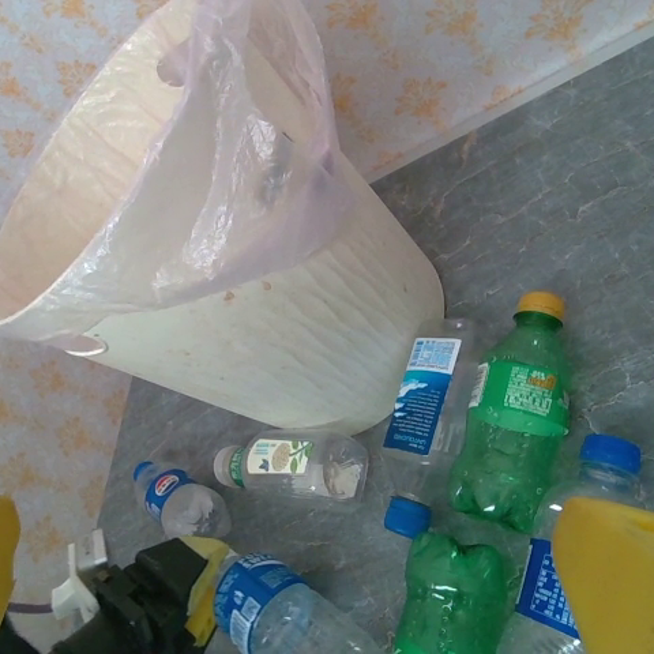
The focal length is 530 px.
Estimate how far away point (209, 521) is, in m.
0.512
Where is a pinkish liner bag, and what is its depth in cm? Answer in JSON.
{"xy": [254, 164], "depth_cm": 26.4}
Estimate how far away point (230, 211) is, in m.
0.270
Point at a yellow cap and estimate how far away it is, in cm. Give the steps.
Location: (541, 304)
Opposite edges: (521, 299), (563, 308)
Apparent size = √((563 − 521)² + (308 − 299)²) = 43 px
Physical size ≈ 2.8 cm
Depth = focal length × physical size ÷ apparent size = 530 × 2.8 ÷ 43 = 34.5 cm
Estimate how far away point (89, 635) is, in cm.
35.0
